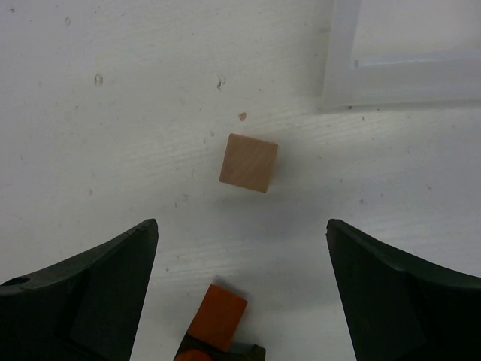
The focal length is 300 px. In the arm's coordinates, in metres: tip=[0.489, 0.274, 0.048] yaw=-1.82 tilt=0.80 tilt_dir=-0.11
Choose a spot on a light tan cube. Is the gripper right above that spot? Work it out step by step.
Light tan cube: at (249, 162)
Where the gripper would land: (256, 204)
Offset right in the image ≈ -0.001 m
Offset up in the image ≈ 0.029 m
Image right, in the arm's axes = (cos(yaw), sin(yaw)) = (cos(-1.82), sin(-1.82)) = (-0.247, -0.969)
Image up, in the arm's axes = (-sin(yaw), cos(yaw)) = (0.969, -0.247)
Move = offset right × image right + offset up × image up = -0.001 × (-0.247, -0.969) + 0.029 × (0.969, -0.247) = (0.028, -0.006) m
Goal = tip + move = (0.489, 0.274) + (0.028, -0.006) = (0.517, 0.268) m
Distance to move = √(0.028² + (-0.006)²) = 0.029 m
Lined up (within 0.02 m)? 0.029 ≥ 0.02, so no
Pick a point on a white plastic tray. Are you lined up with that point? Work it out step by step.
White plastic tray: at (405, 56)
Where the gripper would land: (256, 204)
Offset right in the image ≈ 0.079 m
Offset up in the image ≈ 0.081 m
Image right, in the arm's axes = (cos(yaw), sin(yaw)) = (cos(-1.82), sin(-1.82)) = (-0.247, -0.969)
Image up, in the arm's axes = (-sin(yaw), cos(yaw)) = (0.969, -0.247)
Move = offset right × image right + offset up × image up = 0.079 × (-0.247, -0.969) + 0.081 × (0.969, -0.247) = (0.059, -0.097) m
Goal = tip + move = (0.489, 0.274) + (0.059, -0.097) = (0.548, 0.177) m
Distance to move = √(0.059² + (-0.097)²) = 0.114 m
Lined up (within 0.02 m)? 0.114 ≥ 0.02, so no
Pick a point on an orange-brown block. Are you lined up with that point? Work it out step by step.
Orange-brown block: at (218, 317)
Where the gripper would land: (256, 204)
Offset right in the image ≈ -0.025 m
Offset up in the image ≈ -0.077 m
Image right, in the arm's axes = (cos(yaw), sin(yaw)) = (cos(-1.82), sin(-1.82)) = (-0.247, -0.969)
Image up, in the arm's axes = (-sin(yaw), cos(yaw)) = (0.969, -0.247)
Move = offset right × image right + offset up × image up = -0.025 × (-0.247, -0.969) + (-0.077) × (0.969, -0.247) = (-0.068, 0.043) m
Goal = tip + move = (0.489, 0.274) + (-0.068, 0.043) = (0.421, 0.317) m
Distance to move = √((-0.068)² + 0.043²) = 0.080 m
Lined up (within 0.02 m)? 0.080 ≥ 0.02, so no
